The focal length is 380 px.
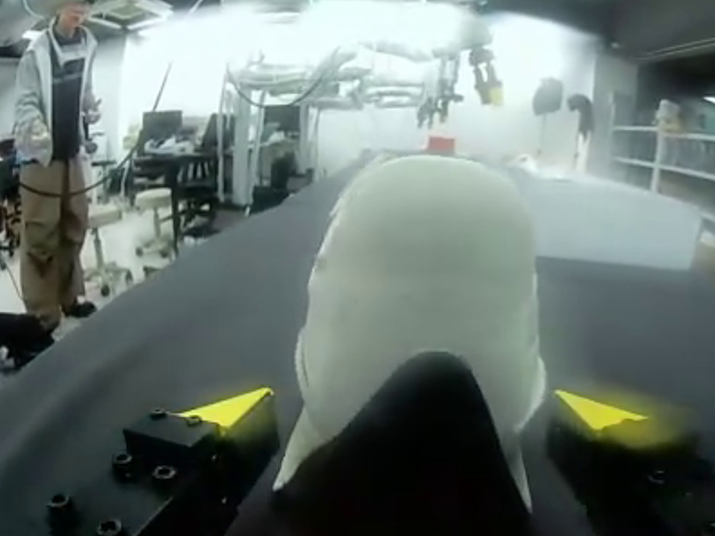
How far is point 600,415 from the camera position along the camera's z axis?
0.075m

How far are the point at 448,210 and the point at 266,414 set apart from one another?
0.250ft

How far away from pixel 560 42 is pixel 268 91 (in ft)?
13.011

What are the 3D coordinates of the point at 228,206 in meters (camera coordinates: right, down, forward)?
(-0.739, -0.339, 2.061)

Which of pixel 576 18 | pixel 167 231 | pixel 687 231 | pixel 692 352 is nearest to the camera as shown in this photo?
pixel 692 352

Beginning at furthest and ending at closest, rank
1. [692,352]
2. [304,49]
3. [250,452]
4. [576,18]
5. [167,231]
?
[576,18]
[167,231]
[304,49]
[692,352]
[250,452]

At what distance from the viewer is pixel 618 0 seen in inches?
113.57

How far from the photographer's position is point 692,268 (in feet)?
1.339

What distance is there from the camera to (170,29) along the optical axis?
13.174ft

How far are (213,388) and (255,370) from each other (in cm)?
2.7

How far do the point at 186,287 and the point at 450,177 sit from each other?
274mm

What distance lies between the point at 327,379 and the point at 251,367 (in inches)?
4.62

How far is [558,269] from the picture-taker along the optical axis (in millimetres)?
380

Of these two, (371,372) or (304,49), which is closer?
(371,372)

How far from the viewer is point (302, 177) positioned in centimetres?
360.7

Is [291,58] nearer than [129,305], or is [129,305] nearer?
[129,305]

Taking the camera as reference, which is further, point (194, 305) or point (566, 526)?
point (194, 305)

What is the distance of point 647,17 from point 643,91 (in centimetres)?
119.6

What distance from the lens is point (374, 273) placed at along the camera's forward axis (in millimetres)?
87

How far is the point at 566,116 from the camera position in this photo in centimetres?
402.9

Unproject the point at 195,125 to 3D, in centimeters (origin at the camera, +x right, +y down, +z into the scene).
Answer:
(-226.8, -189.6, 463.3)

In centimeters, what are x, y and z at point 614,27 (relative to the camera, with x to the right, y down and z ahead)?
(320.2, -316.8, 336.4)

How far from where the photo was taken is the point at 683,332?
0.232 m
